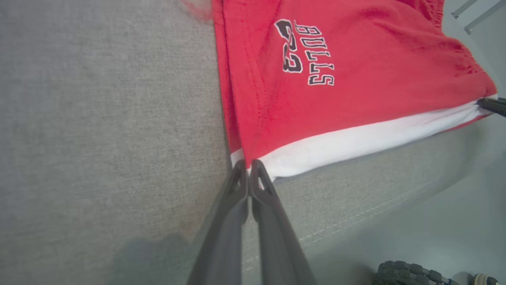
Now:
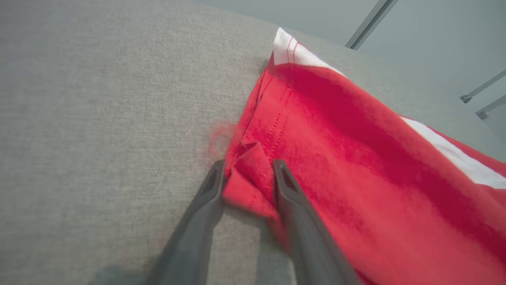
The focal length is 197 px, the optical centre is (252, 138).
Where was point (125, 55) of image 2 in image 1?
out of view
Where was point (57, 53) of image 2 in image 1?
out of view
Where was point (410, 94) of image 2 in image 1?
out of view
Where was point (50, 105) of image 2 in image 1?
out of view
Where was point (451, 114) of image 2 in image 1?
out of view
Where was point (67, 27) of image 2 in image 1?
out of view
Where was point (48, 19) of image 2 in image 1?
out of view
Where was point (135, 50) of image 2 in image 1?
out of view
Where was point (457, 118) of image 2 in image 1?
out of view
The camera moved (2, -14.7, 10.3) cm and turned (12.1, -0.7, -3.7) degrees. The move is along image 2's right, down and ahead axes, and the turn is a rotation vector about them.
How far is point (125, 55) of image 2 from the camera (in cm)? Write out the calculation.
Same point in image 1: out of view, so can't triangulate
Depth by eye: about 12.5 cm
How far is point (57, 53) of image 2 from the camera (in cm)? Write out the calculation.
Same point in image 1: out of view, so can't triangulate
Depth by eye: about 10.9 cm
